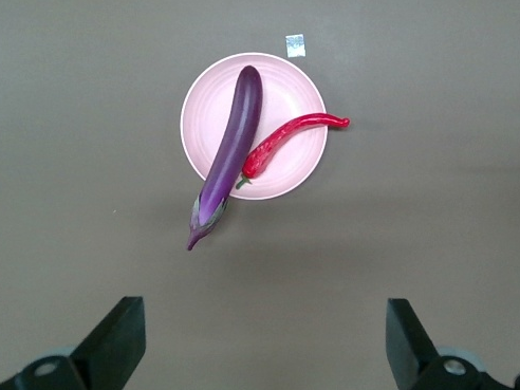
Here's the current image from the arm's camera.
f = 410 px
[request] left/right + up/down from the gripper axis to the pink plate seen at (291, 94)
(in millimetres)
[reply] Move 7 millimetres right and 106 millimetres up.
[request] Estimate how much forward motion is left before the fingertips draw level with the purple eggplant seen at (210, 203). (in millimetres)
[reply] Roughly 349 millimetres.
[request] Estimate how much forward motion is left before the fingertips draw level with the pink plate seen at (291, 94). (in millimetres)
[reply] Roughly 405 millimetres.
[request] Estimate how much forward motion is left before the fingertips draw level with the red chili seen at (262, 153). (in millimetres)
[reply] Roughly 383 millimetres.
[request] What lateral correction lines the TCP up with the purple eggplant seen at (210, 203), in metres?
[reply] 0.093 metres left or so.
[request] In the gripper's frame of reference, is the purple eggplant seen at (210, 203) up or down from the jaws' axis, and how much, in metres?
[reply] You'd move 0.032 metres down.
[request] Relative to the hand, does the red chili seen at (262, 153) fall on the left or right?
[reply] Going by the photo, left.
